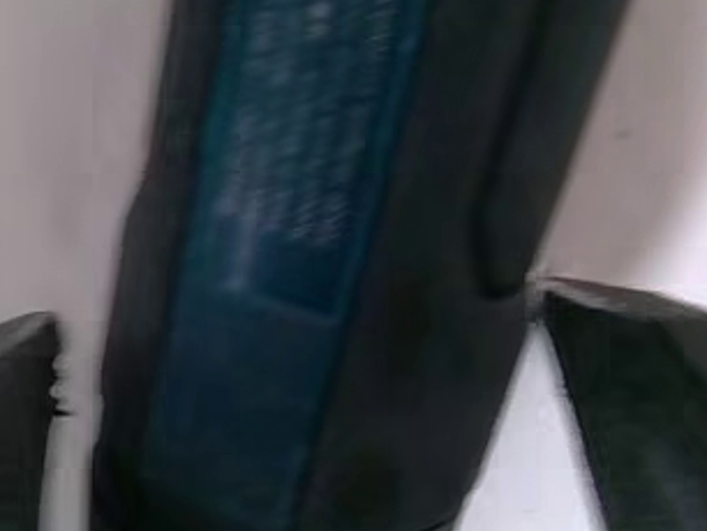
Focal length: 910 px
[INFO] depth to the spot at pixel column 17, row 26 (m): 0.083
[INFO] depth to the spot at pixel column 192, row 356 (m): 0.078
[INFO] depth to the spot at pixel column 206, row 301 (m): 0.076
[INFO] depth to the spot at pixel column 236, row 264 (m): 0.074
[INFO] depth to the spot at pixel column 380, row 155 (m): 0.070
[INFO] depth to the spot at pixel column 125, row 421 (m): 0.084
